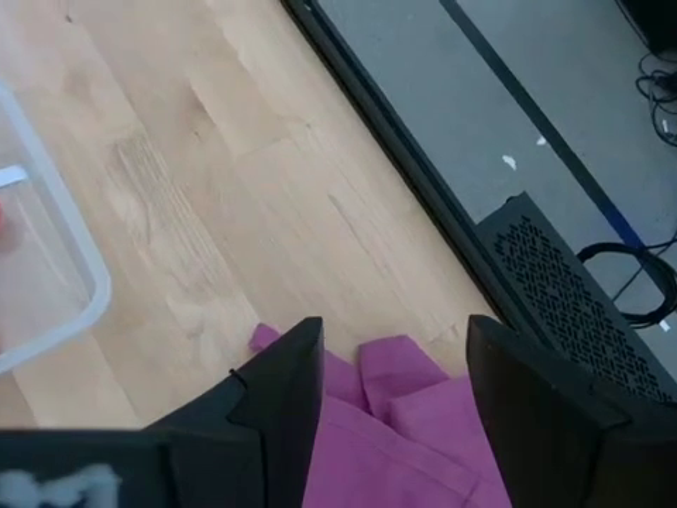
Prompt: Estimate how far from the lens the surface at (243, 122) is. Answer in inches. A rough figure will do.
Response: Maybe 14 in.

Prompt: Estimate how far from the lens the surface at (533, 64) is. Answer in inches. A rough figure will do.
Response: Maybe 66 in.

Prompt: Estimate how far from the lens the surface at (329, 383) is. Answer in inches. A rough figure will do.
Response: Maybe 12 in.

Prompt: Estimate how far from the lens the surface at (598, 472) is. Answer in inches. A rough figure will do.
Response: Maybe 2 in.

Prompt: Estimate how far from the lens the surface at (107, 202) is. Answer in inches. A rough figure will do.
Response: Maybe 12 in.

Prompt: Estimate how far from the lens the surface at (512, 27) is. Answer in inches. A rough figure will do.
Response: Maybe 68 in.

